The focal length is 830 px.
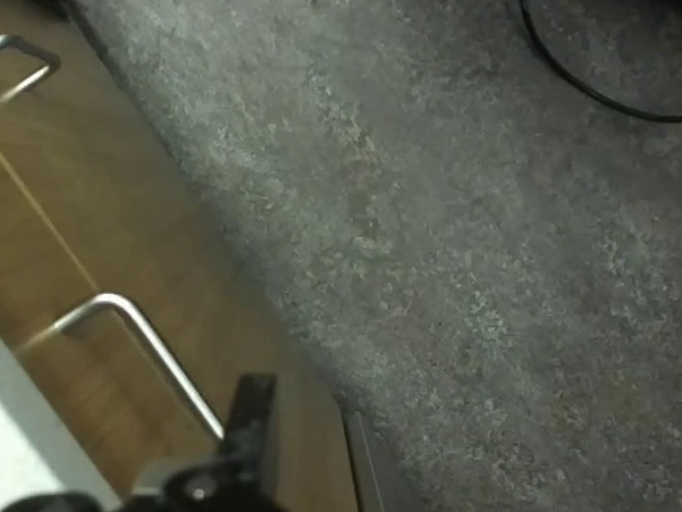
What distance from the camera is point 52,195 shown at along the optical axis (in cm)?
43.3

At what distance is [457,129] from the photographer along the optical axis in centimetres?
106.3

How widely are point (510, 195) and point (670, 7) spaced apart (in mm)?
304

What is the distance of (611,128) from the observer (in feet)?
3.52

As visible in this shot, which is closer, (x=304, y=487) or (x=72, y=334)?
(x=72, y=334)

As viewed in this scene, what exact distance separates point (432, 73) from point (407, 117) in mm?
62

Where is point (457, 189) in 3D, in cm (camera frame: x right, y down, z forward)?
(14.9, -8.5, 106.9)

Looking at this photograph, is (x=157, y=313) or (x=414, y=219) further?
(x=414, y=219)

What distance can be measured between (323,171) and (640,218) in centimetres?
41.4

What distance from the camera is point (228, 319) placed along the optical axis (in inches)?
26.09

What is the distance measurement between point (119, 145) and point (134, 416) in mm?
389

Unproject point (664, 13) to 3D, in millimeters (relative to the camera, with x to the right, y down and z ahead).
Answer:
(404, -303, 1062)

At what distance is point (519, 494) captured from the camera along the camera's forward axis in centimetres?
111.1

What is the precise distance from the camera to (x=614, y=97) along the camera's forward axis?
1069 mm

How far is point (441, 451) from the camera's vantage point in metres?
1.10

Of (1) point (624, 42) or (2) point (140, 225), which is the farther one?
(1) point (624, 42)

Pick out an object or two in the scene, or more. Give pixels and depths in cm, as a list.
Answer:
- floor (455, 286): 107.9 cm

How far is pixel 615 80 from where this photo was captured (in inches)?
42.04
